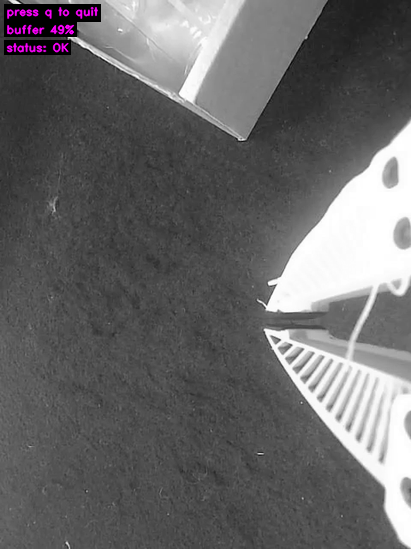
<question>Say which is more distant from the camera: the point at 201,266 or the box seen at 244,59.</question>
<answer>point at 201,266</answer>
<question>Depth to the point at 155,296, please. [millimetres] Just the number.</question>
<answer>236</answer>
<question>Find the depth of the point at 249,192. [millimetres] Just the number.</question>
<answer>205</answer>
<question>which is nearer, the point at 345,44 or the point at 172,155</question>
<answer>point at 345,44</answer>
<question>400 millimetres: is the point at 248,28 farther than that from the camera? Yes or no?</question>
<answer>no</answer>
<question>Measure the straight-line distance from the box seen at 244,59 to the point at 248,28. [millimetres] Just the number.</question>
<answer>12</answer>
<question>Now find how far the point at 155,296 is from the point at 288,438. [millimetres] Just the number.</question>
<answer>108</answer>
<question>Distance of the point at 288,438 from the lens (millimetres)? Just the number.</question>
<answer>200</answer>
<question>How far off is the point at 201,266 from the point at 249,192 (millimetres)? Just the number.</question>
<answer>48</answer>
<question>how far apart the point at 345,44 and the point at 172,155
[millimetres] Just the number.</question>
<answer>102</answer>
